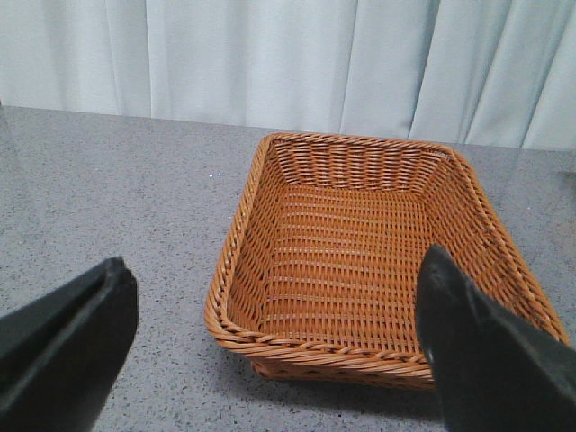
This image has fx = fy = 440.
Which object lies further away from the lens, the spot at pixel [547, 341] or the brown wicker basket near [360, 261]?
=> brown wicker basket near [360, 261]
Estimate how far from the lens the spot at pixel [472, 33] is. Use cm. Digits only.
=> 64.1
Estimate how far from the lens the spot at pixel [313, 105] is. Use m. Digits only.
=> 0.714
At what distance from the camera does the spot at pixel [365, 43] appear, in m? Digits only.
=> 0.649
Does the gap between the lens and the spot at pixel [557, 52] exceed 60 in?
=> no
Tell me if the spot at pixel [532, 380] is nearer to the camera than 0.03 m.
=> no
